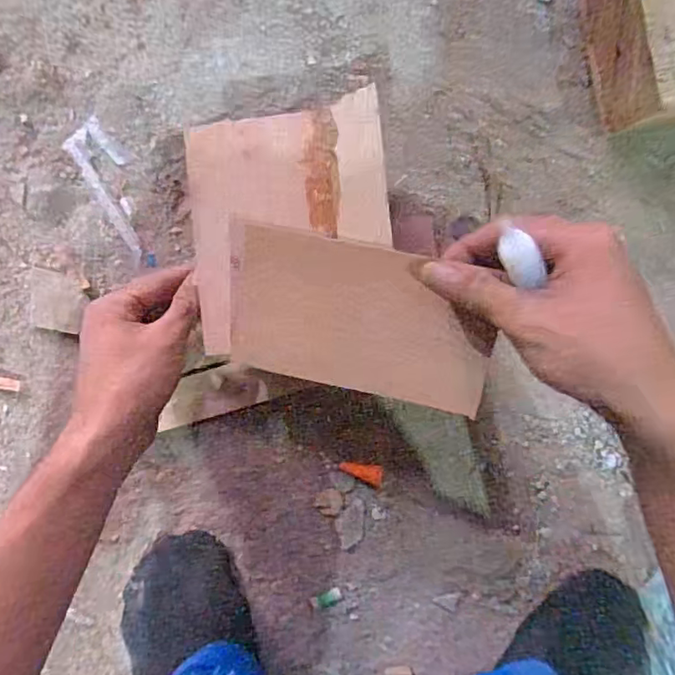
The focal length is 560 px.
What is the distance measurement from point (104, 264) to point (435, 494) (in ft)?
1.05

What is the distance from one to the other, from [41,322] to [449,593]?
387 millimetres

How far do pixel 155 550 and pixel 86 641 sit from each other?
0.09 meters

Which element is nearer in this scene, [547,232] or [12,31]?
[547,232]

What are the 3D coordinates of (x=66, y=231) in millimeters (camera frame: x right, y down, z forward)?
(-216, -84, 443)

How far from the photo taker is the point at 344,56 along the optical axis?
0.43 meters

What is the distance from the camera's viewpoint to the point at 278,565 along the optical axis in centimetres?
44.1

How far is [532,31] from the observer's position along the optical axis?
420mm

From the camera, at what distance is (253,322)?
0.35 m

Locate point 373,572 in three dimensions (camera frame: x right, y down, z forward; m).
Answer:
(0.028, 0.186, 0.441)

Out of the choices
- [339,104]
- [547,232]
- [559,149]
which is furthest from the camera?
[559,149]

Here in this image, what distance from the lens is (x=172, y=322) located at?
346 millimetres

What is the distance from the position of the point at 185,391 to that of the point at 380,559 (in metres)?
0.20

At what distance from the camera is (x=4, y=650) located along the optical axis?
0.936 ft

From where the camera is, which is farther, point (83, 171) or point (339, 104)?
point (83, 171)

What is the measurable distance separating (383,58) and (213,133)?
0.17 metres

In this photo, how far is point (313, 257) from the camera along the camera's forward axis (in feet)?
1.16

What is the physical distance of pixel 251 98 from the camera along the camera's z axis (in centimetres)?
42.9

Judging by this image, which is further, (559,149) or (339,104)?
(559,149)

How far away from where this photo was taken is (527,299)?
0.28m

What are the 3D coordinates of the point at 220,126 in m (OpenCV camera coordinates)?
(-0.074, -0.133, 0.350)

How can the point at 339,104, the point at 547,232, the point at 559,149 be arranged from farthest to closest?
the point at 559,149
the point at 339,104
the point at 547,232

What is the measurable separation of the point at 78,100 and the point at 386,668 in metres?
0.51
